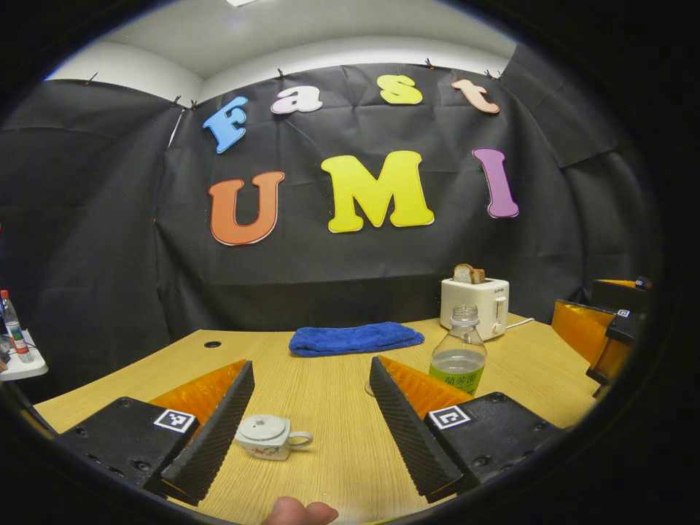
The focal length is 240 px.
I need to know if the spot at [192, 310] is closer than 300 millimetres to the camera. Return a boolean.
=> False
Estimate the true distance between the counter at [331, 409] and the spot at [420, 224].
=> The counter at [331, 409] and the spot at [420, 224] sit about 639 millimetres from each other.
Can you tell how far the counter at [331, 409] is from the camera?
=> The estimated depth of the counter at [331, 409] from the camera is 300 millimetres.
Quick one: depth of the spot at [454, 183]?
=> The distance from the camera to the spot at [454, 183] is 708 millimetres.
If you measured straight from the spot at [192, 310] to the spot at [245, 324] with a ruler, what would you get?
=> Straight-line distance, the spot at [192, 310] to the spot at [245, 324]: 253 millimetres.
Checking: how far is the spot at [257, 162] from my camera right now?
=> The spot at [257, 162] has a depth from the camera of 803 millimetres.
How long would a straight line from the spot at [285, 106] to the spot at [257, 162] be?
=> The direct distance between the spot at [285, 106] and the spot at [257, 162] works out to 357 millimetres.
What's the length of the vector from the spot at [393, 129] to the spot at [454, 183]?
=> Straight-line distance, the spot at [393, 129] to the spot at [454, 183]: 323 millimetres.
